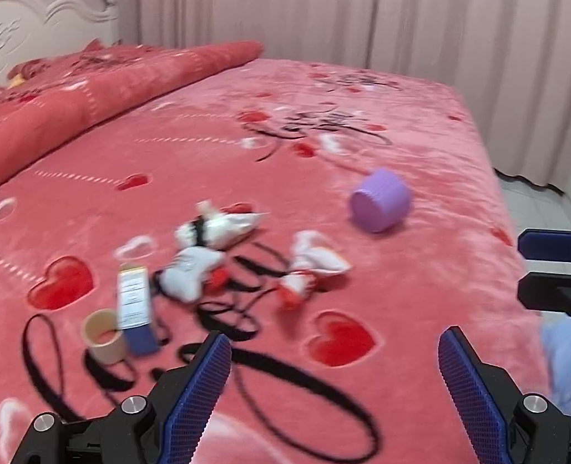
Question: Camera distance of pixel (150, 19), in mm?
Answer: 1917 millimeters

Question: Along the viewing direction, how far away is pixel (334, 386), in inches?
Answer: 9.0 inches

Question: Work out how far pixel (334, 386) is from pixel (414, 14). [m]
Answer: 1.866 meters

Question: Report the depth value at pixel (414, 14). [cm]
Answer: 145.0 centimeters

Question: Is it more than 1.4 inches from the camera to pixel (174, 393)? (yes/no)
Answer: yes

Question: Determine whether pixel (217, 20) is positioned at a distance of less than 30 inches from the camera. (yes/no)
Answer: no

